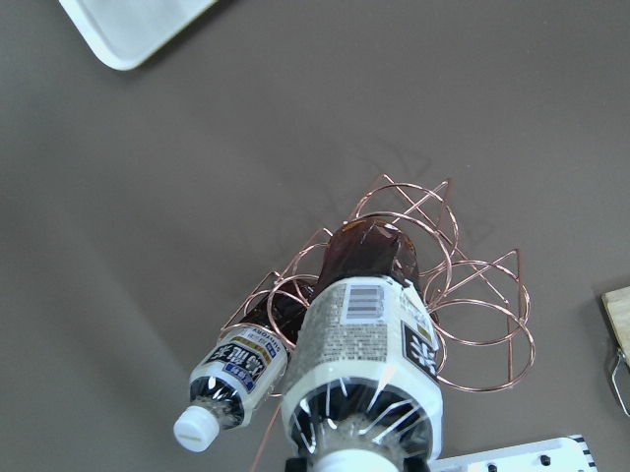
How far off is point (461, 252) from whoever took this picture? [cm] 43.2
How far off is point (551, 146) from whoever took this picture? [cm] 38.0
How far off is point (109, 224) from whoever took this picture? [cm] 52.1
How far off is point (150, 243) from whoever took this picture? [cm] 51.8
